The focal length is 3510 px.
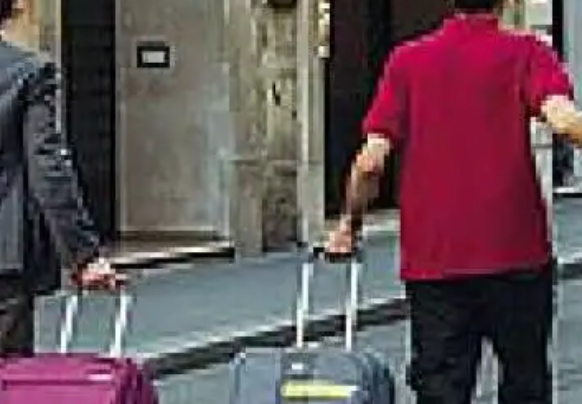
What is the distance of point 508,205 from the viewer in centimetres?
936

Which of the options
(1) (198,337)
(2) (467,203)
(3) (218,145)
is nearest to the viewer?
(2) (467,203)

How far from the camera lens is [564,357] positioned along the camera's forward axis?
54.3ft

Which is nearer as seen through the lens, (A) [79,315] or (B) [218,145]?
(A) [79,315]

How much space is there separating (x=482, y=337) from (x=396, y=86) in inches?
28.4

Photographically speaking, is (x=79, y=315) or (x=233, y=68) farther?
(x=233, y=68)

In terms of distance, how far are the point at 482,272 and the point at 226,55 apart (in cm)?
1250

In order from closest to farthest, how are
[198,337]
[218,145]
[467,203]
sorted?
[467,203] < [198,337] < [218,145]

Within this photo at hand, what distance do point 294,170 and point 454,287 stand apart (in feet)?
42.0

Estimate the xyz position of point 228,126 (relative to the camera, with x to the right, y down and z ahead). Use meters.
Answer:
(-0.39, -0.47, 21.76)

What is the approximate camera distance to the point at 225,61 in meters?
21.8

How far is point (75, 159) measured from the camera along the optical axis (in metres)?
21.3

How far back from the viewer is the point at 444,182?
370 inches

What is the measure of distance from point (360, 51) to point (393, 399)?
16.0 metres

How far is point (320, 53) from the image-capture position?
22.8 metres

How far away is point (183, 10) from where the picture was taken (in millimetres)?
21780

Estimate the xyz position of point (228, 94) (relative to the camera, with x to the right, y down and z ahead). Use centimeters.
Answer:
(-39, -66, 2177)

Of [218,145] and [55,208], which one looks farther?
[218,145]

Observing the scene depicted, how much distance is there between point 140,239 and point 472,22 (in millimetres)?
12416

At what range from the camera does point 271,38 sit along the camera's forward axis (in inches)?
874

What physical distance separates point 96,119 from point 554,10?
6884mm

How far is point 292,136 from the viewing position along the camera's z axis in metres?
22.3

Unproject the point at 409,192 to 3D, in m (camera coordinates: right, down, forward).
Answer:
(0.32, -0.03, 9.48)
